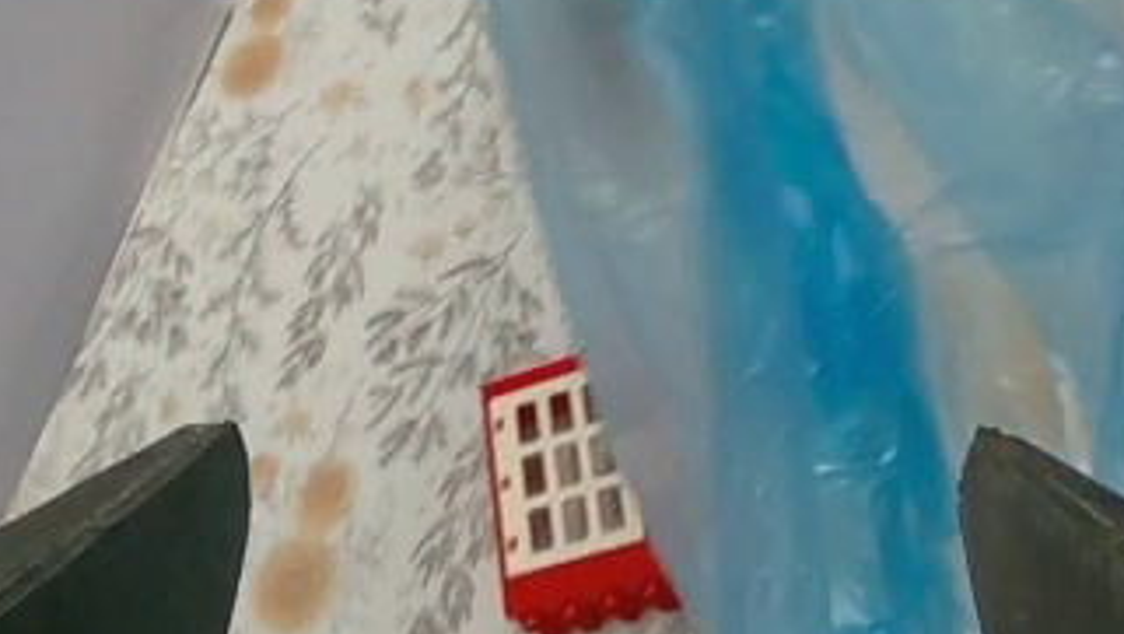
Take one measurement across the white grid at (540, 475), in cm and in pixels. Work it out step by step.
Physical size: about 4.7 cm
Opposite edges: (496, 488), (611, 456)
Apparent size = sqrt((611 - 496)^2 + (488 - 456)^2) = 119 px
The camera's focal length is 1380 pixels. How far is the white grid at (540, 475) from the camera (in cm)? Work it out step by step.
Depth = focal length * physical size / apparent size = 1380 * 4.7 / 119 = 54.5 cm
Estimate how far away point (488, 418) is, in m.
0.54
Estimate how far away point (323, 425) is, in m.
0.61
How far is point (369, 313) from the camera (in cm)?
62.8
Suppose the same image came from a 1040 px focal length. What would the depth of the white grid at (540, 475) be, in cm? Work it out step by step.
Depth = focal length * physical size / apparent size = 1040 * 4.7 / 119 = 41.1 cm
